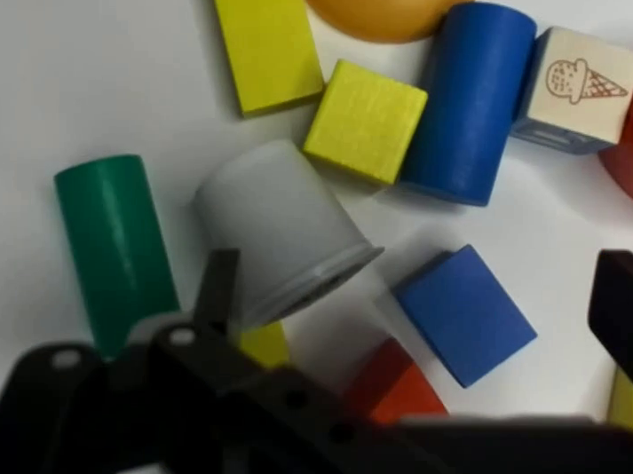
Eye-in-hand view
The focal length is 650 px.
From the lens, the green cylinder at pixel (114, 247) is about 20 centimeters away.
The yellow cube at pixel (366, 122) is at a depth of 21 centimeters.
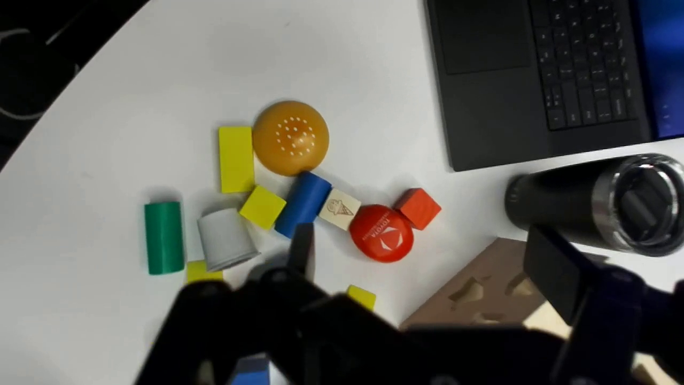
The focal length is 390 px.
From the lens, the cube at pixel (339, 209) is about 36 centimeters away.
